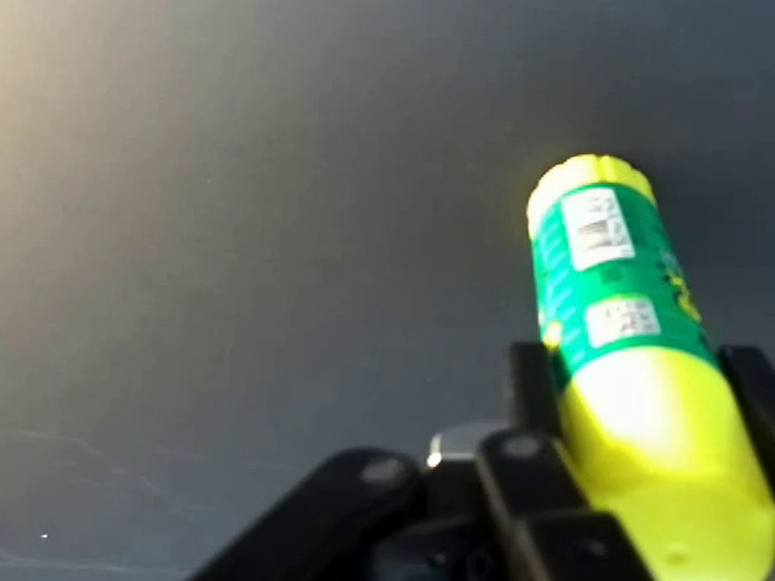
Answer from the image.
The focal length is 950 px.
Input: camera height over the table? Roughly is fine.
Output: 21 cm
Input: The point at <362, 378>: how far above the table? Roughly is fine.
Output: 0 cm
